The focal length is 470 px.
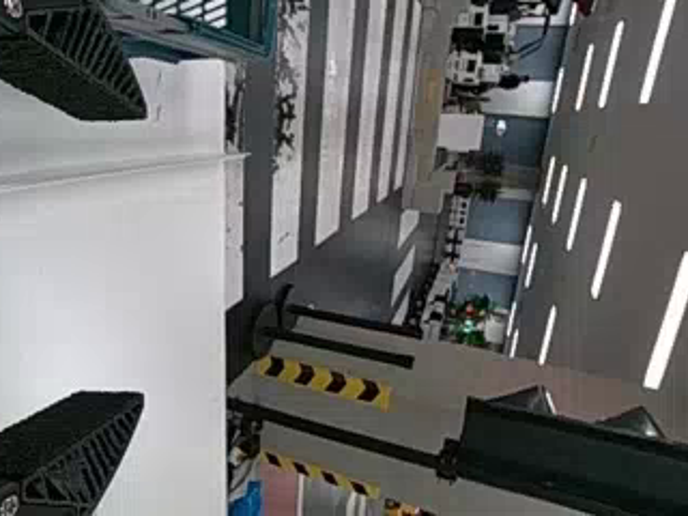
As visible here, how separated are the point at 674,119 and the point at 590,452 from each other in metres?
4.301

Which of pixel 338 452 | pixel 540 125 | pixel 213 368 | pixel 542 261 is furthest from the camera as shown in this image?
pixel 540 125

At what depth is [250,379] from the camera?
273.4 centimetres

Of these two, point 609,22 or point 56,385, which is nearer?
point 56,385

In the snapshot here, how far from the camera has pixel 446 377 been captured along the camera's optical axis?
9.185ft

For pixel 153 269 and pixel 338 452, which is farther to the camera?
pixel 338 452

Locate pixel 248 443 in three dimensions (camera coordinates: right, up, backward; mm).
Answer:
(-559, -1084, -2685)

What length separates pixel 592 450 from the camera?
5.300 ft

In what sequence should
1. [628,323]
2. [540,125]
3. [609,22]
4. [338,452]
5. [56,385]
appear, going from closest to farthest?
[56,385]
[338,452]
[628,323]
[609,22]
[540,125]

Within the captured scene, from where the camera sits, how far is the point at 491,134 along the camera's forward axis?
14875 mm

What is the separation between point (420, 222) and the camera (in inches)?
357.68

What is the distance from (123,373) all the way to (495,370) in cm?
272.6

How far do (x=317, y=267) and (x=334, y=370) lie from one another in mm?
994

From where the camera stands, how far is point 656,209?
4611 millimetres

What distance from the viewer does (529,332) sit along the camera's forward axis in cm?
1043.5

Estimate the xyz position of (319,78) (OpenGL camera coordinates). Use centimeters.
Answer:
(-16.3, 115.4, -297.8)

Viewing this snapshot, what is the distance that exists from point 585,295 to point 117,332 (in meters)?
7.233

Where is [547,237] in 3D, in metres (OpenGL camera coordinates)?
(4.657, 0.472, -10.951)

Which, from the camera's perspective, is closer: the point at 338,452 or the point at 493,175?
the point at 338,452

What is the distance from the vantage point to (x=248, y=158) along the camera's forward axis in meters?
2.267

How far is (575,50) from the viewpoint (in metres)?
11.607

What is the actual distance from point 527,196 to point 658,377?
11935 mm

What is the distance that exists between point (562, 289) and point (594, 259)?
1795mm
